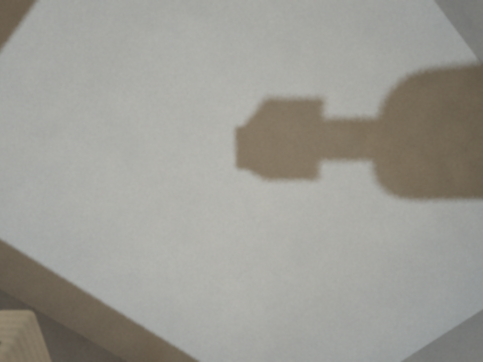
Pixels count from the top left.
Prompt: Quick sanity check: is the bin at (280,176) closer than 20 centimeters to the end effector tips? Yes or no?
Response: Yes

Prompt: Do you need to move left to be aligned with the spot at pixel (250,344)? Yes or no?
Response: Yes

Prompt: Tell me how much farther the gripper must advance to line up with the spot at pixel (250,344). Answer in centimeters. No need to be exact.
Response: Something like 10 centimeters.

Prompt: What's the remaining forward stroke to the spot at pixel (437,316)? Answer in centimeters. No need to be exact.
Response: 10 centimeters ahead.

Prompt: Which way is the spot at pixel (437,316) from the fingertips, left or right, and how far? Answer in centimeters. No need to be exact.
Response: Best guess: 9 centimeters right.

